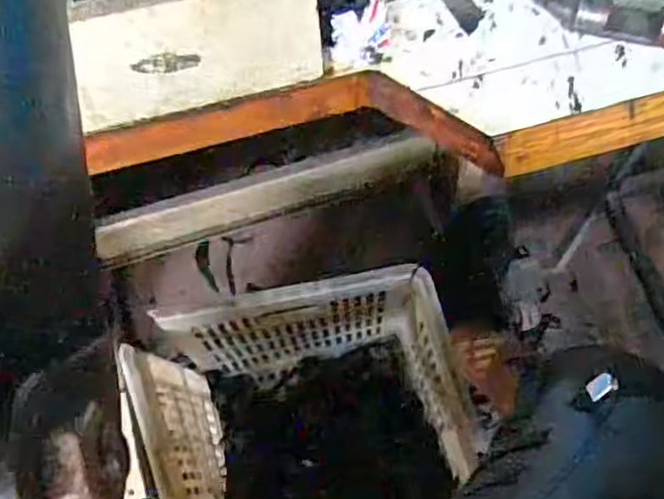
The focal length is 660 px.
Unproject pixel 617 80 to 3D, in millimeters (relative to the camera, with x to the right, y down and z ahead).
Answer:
(179, -106, 413)

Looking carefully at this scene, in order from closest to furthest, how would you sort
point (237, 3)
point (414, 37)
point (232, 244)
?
point (237, 3)
point (414, 37)
point (232, 244)

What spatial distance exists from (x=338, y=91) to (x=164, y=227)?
25.39 inches

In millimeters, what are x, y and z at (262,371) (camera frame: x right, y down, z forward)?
(-108, 190, 1022)

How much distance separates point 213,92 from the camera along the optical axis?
41.0 cm

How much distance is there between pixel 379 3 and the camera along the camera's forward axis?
0.414 meters

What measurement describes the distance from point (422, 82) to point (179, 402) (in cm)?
59.2

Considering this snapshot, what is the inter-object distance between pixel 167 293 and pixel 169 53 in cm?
80.8

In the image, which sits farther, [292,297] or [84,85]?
[292,297]

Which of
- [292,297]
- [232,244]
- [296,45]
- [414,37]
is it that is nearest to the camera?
[296,45]

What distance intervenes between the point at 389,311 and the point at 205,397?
312 mm

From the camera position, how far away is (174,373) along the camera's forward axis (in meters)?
0.919

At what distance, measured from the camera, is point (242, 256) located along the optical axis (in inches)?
47.13

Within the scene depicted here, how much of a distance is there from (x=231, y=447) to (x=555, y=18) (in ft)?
2.582

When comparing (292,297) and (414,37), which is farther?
(292,297)

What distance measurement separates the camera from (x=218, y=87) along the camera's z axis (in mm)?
408

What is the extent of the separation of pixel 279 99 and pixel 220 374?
2.120ft

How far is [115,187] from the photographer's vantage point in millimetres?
960

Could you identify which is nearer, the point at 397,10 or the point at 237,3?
the point at 237,3

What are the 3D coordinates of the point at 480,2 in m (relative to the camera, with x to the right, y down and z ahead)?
(0.100, -0.166, 0.447)

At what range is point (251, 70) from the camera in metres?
0.404

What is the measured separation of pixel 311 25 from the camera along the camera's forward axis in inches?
15.02

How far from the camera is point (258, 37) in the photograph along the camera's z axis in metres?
0.382
